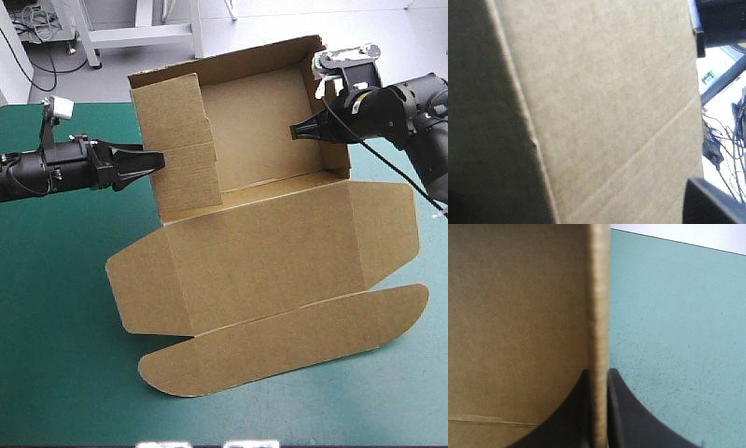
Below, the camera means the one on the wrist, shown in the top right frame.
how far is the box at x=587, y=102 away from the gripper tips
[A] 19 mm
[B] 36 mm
B
